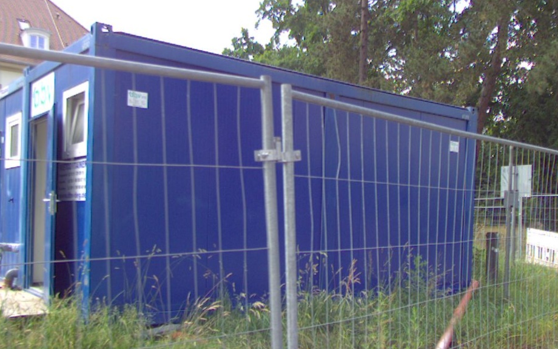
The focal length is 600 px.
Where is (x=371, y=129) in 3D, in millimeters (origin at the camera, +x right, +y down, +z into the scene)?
(1204, -553, 7968)

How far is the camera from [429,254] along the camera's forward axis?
28.4ft

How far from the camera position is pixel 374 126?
26.3 feet

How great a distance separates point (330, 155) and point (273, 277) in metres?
1.62

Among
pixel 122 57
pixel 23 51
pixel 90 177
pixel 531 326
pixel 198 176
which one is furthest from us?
pixel 531 326

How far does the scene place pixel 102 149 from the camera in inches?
225

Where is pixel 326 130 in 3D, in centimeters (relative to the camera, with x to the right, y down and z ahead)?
(59, -52, 748)

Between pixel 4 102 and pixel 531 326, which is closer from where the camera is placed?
pixel 531 326

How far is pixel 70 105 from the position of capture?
6.39 m

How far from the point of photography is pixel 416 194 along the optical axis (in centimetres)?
849

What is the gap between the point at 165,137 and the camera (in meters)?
6.15

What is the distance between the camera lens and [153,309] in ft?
19.6

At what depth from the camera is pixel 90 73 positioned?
5792 mm

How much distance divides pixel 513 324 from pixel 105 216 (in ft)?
15.5

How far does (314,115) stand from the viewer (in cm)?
740

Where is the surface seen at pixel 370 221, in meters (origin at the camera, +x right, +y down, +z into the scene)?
(1.20, 0.60, 7.92)

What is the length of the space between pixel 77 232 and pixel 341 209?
10.7ft

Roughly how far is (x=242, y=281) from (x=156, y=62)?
4858mm

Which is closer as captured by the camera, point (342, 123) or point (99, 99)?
point (99, 99)

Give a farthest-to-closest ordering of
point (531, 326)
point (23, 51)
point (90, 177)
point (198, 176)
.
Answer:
point (531, 326)
point (198, 176)
point (90, 177)
point (23, 51)

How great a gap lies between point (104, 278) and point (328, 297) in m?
2.32

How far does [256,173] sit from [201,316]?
5.46 feet

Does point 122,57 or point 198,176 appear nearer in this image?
point 122,57
